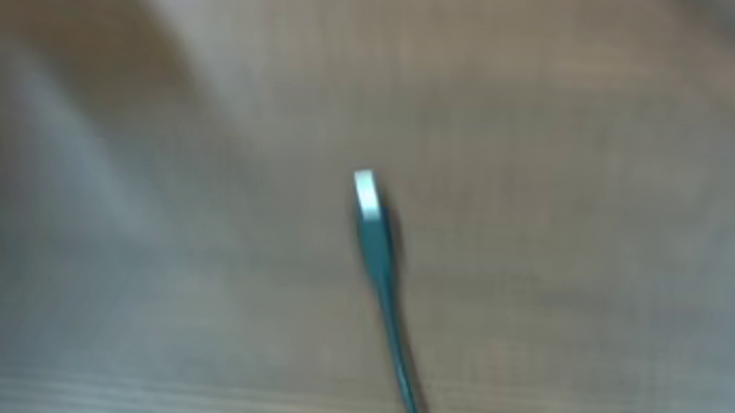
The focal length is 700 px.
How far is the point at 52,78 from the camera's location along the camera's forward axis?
0.923ft

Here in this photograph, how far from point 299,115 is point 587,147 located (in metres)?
0.112

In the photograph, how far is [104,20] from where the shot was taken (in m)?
0.279

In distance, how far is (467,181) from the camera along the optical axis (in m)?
0.271

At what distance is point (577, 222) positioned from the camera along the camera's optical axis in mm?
268

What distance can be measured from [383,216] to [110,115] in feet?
0.373

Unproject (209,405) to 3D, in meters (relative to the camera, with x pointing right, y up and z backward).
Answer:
(-0.063, -0.080, -0.281)

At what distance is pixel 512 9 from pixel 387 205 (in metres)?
0.089

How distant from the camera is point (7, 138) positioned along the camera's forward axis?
0.930 ft

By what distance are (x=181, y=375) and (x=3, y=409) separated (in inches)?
2.97

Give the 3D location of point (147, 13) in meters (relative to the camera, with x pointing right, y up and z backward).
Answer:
(-0.085, 0.074, -0.278)

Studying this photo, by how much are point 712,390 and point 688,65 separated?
0.420 ft

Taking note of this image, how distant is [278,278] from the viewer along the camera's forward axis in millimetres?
277

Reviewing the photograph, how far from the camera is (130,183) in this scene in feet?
0.920

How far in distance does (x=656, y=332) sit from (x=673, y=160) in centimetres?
6.8

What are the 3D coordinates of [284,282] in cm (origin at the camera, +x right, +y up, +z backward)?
(-3.2, -3.0, -27.7)

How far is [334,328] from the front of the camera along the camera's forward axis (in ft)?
0.906

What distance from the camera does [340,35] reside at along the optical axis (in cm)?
27.3
